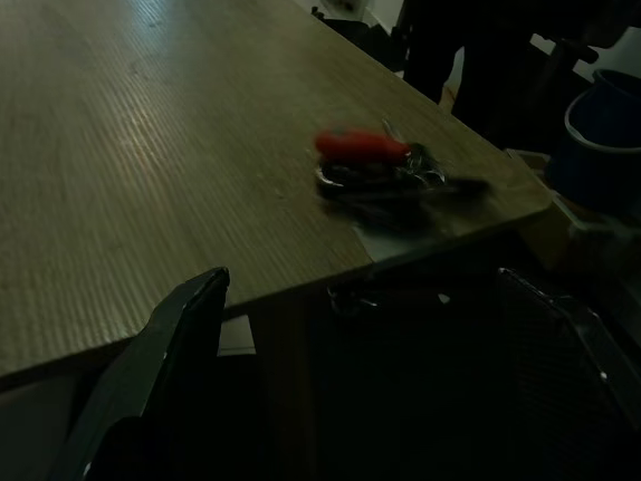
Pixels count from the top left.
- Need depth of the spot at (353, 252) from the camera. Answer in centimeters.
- Along the camera's viewing axis, the spot at (353, 252) is 21.8 cm out.
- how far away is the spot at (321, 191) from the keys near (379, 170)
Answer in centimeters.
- Going straight from the keys near (379, 170) to the spot at (321, 191) covers 3.4 cm.
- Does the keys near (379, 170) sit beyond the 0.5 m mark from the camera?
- no
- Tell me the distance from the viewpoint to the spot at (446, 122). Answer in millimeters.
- In camera coordinates, the spot at (446, 122) has a depth of 347 mm.
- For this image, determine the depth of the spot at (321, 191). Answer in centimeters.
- Measured from the camera, the spot at (321, 191) is 25.3 cm away.
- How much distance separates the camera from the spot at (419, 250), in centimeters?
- Looking through the camera, the spot at (419, 250) is about 22.8 cm away.
